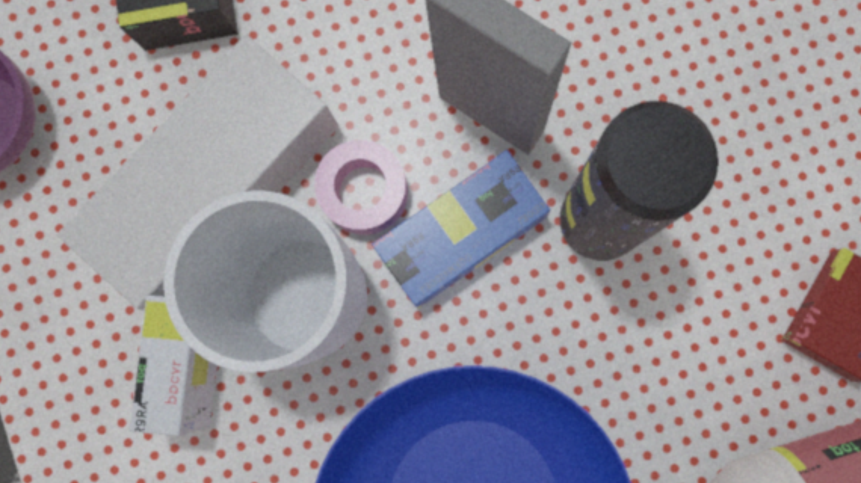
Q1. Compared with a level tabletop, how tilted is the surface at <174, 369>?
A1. 0°.

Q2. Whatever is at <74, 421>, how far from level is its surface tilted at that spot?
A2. 0°.

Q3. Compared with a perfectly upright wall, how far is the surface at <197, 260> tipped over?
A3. 1°.

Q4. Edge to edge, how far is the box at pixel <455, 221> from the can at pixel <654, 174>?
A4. 7 millimeters.

